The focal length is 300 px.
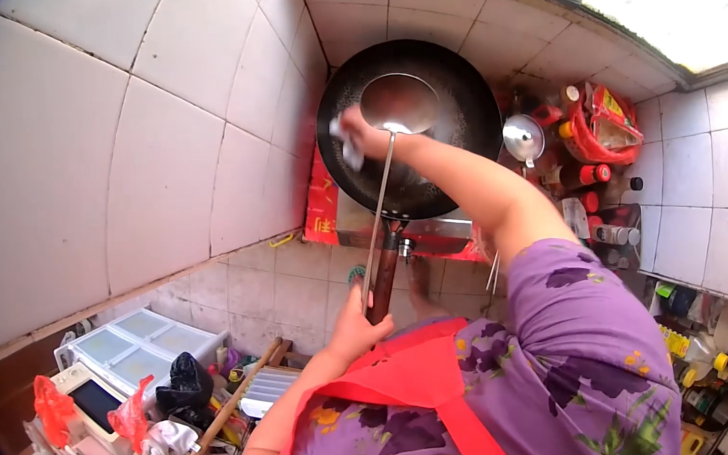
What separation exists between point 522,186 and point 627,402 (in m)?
0.279

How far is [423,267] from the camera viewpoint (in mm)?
1261

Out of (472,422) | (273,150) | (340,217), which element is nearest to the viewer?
(472,422)

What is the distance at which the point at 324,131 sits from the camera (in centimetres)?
51.0

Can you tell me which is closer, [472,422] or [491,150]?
[472,422]

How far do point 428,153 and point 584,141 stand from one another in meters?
0.390

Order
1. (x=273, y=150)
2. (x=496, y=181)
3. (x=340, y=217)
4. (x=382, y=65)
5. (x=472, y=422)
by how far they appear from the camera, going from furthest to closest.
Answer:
(x=340, y=217) > (x=382, y=65) > (x=273, y=150) > (x=496, y=181) > (x=472, y=422)

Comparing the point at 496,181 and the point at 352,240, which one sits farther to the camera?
the point at 352,240

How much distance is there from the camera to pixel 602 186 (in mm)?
578

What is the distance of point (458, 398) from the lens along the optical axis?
0.698 ft

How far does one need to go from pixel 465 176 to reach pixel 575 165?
0.433 meters

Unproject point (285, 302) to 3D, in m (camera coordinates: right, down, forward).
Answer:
(-0.363, 0.344, 1.298)

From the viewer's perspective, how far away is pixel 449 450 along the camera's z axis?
172mm

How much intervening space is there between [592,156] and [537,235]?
37.2 cm

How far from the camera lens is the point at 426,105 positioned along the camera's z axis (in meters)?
0.374

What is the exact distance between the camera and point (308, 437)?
0.811ft

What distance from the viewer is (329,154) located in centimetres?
51.3

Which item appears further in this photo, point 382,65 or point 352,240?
point 352,240

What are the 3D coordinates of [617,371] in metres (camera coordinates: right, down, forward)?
(0.139, 0.085, 0.106)

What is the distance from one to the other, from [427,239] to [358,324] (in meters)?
0.275

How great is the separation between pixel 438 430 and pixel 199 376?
0.936 m

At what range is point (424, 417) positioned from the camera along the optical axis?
20.9 centimetres

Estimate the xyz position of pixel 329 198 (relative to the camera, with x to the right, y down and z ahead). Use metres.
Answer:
(-0.086, -0.071, 0.725)
